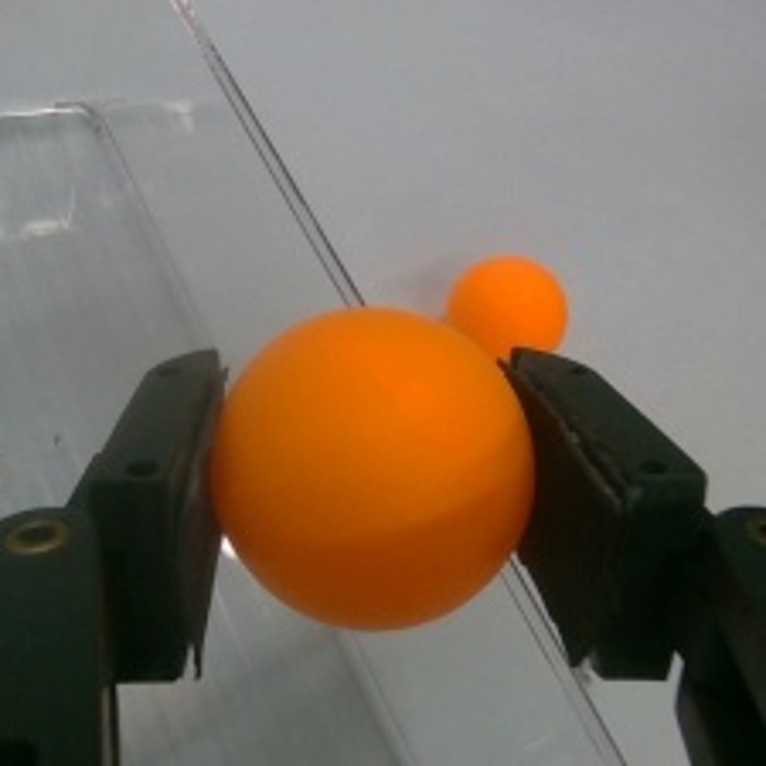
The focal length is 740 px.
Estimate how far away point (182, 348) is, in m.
0.229
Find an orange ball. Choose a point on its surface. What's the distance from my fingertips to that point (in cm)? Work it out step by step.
Where the fingertips would meet: pixel (356, 413), depth ≈ 11.4 cm
Orange ball: pixel (372, 464), depth ≈ 6.9 cm
Ahead = object depth − fingertip depth = 6.9 − 11.4 = -4.5 cm
Right of the fingertips ≈ -0.2 cm
Down from the fingertips ≈ 0.2 cm
Total distance = √(ahead² + right² + down²) = √((-4.5)² + (-0.2)² + 0.2²) = 4.5 cm
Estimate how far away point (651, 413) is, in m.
0.277
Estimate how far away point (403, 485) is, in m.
0.069
